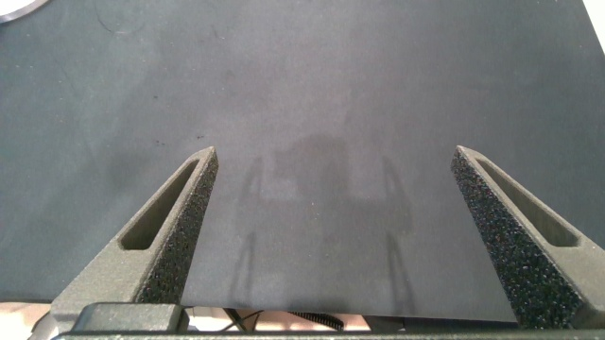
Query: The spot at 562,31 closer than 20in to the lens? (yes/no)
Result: yes
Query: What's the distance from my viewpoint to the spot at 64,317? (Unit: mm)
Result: 63mm
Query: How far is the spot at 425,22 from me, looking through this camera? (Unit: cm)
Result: 30.6cm
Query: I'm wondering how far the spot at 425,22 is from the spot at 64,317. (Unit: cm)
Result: 34.7cm
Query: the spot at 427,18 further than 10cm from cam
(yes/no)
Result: yes
